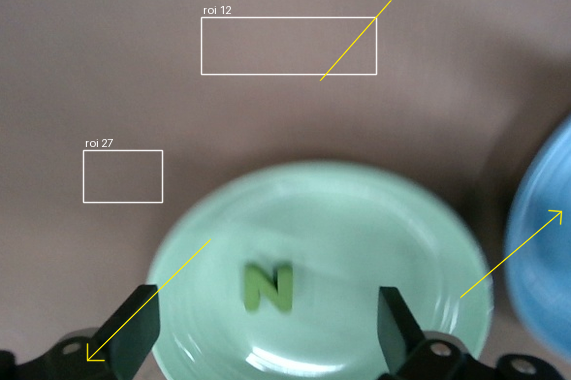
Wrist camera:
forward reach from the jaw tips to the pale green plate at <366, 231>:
61 mm.
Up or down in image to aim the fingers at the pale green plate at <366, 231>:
Up.
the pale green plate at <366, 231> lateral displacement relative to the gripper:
Right 55 mm.
